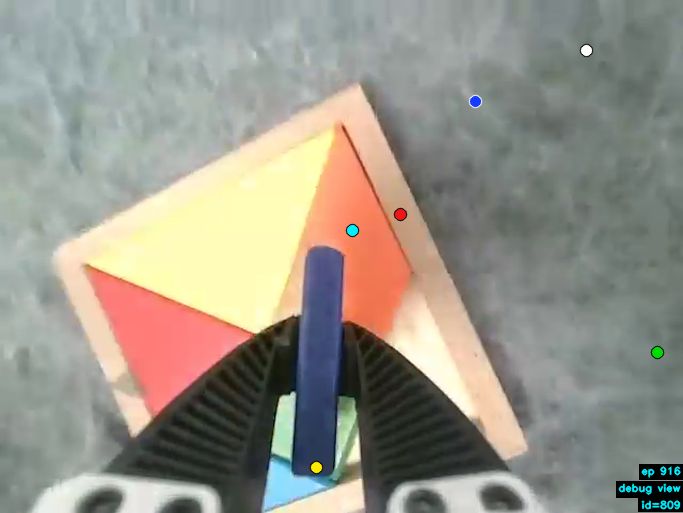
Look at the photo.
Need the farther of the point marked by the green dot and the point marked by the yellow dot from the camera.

the point marked by the green dot

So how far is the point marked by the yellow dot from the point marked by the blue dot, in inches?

4.4 inches

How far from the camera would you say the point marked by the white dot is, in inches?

5.4 inches

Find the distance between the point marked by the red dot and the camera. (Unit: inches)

5.8 inches

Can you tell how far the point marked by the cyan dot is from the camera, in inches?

5.9 inches

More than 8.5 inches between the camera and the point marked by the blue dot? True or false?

false

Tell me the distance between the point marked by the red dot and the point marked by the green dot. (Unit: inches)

3.3 inches

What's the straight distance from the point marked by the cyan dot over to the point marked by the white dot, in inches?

3.3 inches

